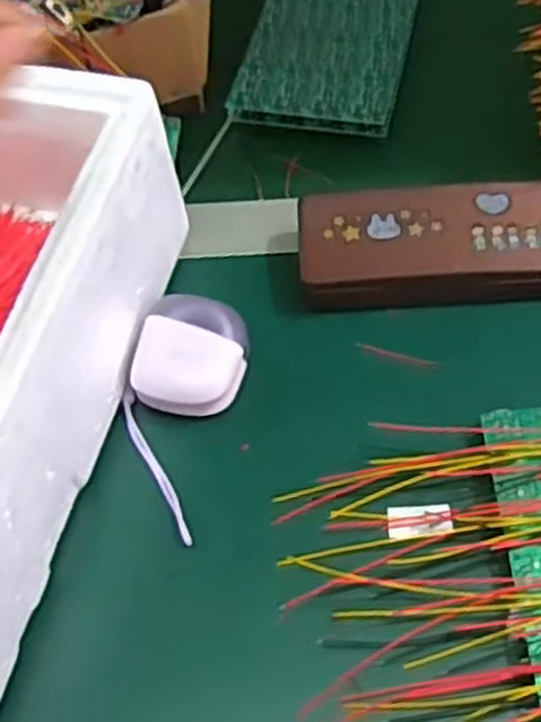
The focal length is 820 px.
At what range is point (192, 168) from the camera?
1.776ft

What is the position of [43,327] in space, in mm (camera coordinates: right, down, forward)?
(-93, -14, 348)

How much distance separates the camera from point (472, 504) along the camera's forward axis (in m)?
0.384

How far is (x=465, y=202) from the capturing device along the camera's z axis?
0.446m

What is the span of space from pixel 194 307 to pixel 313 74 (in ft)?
0.661

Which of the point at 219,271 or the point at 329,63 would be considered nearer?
the point at 219,271

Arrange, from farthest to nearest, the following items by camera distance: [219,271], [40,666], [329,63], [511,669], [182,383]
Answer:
[329,63]
[219,271]
[182,383]
[40,666]
[511,669]

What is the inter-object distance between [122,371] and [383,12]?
0.320m

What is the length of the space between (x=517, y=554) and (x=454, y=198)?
0.196m

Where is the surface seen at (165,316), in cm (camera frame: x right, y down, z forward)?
(-5.4, -2.3, 43.2)

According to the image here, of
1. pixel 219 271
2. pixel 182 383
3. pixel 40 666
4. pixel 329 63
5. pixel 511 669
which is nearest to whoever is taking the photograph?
pixel 511 669

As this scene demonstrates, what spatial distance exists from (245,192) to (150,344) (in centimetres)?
14.3

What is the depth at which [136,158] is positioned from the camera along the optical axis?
1.324 ft

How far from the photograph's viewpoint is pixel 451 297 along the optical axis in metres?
0.447

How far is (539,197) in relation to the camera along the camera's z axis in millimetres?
444

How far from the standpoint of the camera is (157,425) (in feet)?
1.432

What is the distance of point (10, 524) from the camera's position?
1.125 feet

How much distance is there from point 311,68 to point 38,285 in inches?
10.94

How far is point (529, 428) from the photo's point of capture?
399 mm

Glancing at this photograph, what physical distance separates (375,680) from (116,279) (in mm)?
223

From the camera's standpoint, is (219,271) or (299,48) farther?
(299,48)

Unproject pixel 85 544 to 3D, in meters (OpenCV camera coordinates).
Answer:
(-0.089, 0.089, 0.403)

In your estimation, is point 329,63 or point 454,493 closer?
point 454,493
